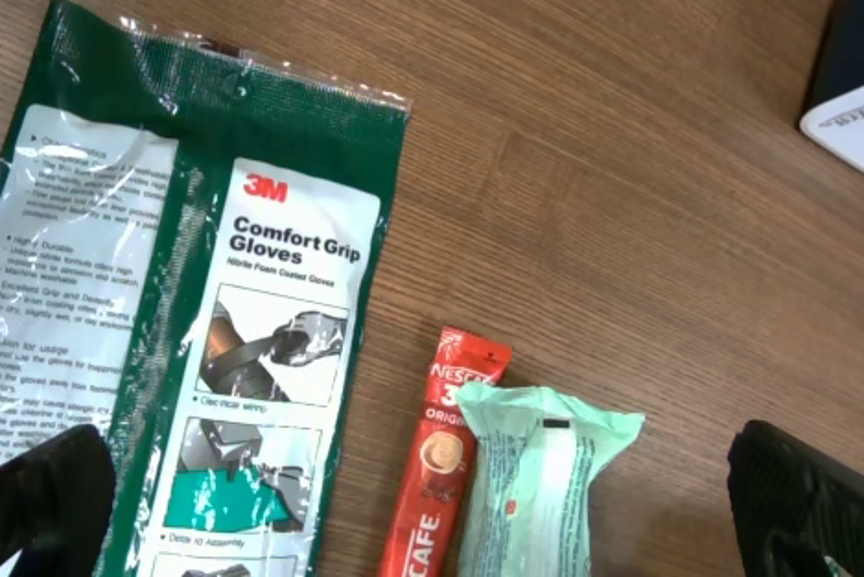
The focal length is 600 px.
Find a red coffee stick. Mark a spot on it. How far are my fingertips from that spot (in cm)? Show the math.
Where the fingertips would meet: at (420, 459), depth ≈ 9.5 cm
Red coffee stick: at (470, 356), depth ≈ 25.2 cm
Ahead = object depth - fingertip depth = 25.2 - 9.5 = 15.7 cm
Right of the fingertips ≈ 2.0 cm
Down from the fingertips ≈ 1.2 cm
Total distance = sqrt(ahead^2 + right^2 + down^2) = sqrt(15.7^2 + 2.0^2 + 1.2^2) = 15.9 cm
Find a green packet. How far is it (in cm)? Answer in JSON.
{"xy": [188, 211], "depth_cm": 21.2}
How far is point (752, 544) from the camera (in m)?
0.086
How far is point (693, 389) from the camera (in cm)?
30.3
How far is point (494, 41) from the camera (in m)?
0.274
